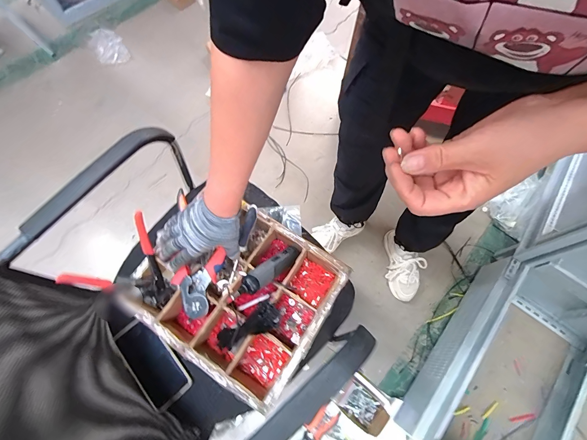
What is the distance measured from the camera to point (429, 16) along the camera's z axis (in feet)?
0.715

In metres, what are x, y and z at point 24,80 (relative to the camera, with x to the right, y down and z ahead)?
(-1.217, -0.632, 1.308)

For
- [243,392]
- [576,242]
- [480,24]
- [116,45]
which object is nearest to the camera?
[480,24]

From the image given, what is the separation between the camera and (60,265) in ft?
3.088

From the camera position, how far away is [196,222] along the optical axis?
45.5cm

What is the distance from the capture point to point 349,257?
3.585ft

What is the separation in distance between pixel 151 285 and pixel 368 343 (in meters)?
0.391

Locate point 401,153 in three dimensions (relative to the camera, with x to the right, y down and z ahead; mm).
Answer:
(94, -57, 253)

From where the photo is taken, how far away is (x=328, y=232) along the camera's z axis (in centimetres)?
101.0

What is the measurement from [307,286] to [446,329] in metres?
0.615

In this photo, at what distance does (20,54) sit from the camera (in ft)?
4.435

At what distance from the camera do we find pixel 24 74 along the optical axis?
1.309m

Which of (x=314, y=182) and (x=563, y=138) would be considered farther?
(x=314, y=182)

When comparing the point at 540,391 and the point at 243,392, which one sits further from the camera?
the point at 540,391

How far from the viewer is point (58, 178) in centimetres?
131.3

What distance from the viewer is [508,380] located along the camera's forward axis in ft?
2.976

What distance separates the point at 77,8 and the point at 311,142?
1.392 meters

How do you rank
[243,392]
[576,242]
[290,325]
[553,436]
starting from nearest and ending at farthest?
[243,392]
[290,325]
[576,242]
[553,436]

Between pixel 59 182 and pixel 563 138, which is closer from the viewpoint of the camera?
pixel 563 138

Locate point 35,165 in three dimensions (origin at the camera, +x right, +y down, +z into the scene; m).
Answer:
(-1.129, -0.237, 1.268)

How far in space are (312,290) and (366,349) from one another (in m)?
0.195

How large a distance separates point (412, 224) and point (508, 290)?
0.998 ft

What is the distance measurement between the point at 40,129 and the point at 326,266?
1449mm
